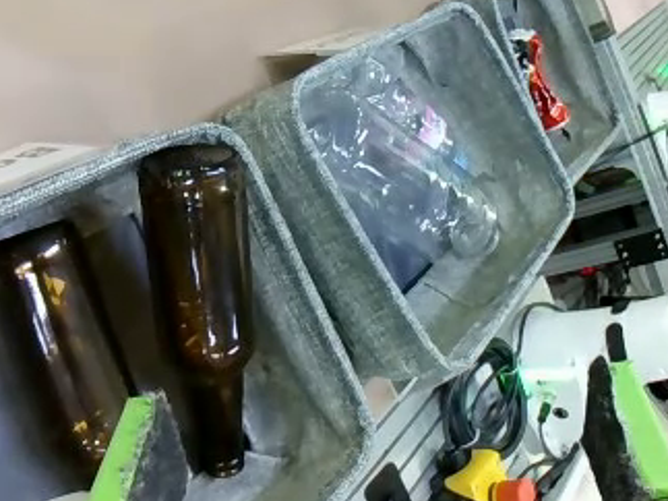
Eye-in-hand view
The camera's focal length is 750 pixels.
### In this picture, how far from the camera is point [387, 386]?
~58.1 cm

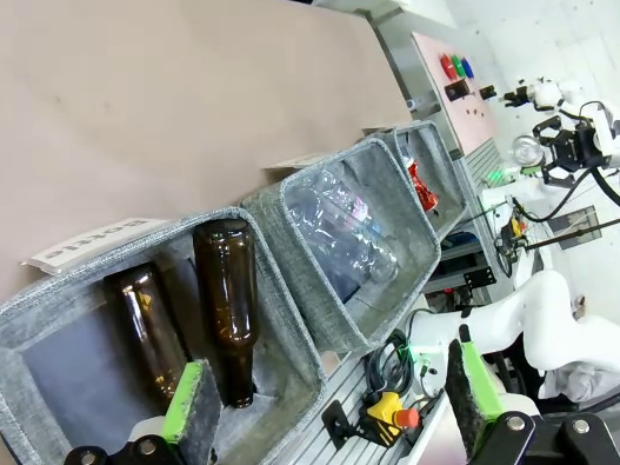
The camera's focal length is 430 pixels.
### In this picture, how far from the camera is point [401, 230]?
~70.7 cm

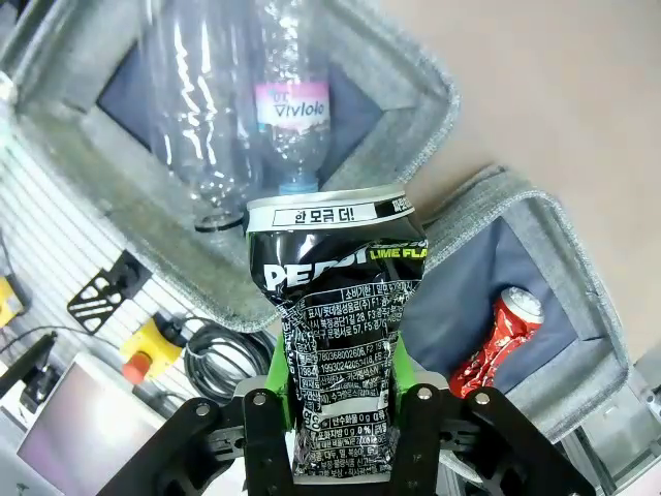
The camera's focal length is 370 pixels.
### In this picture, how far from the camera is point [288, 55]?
~27.3 cm

